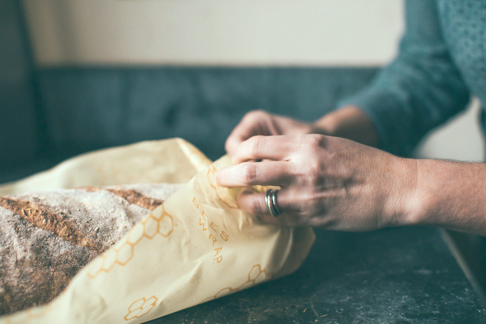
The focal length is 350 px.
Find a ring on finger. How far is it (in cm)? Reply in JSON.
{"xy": [272, 202], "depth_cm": 25.6}
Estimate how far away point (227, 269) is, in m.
0.257
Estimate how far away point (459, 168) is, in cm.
25.5
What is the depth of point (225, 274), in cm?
25.6
